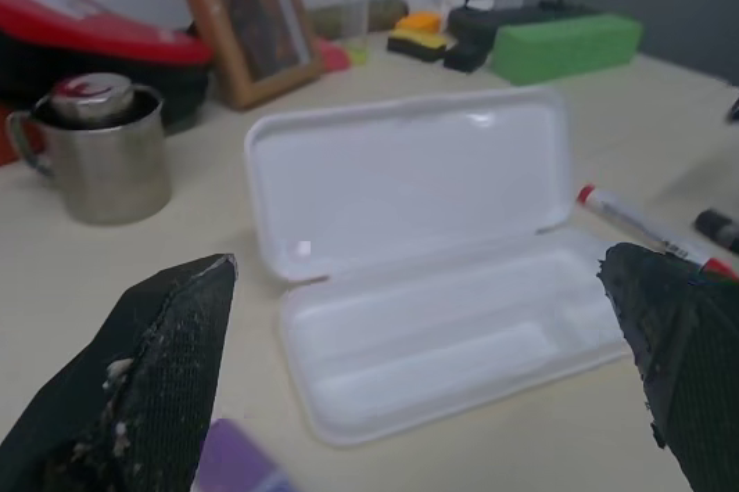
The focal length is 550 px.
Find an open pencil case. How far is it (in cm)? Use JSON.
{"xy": [419, 276], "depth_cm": 33.1}
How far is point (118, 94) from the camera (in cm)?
34.5
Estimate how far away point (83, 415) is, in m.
0.057
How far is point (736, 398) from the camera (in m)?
0.067
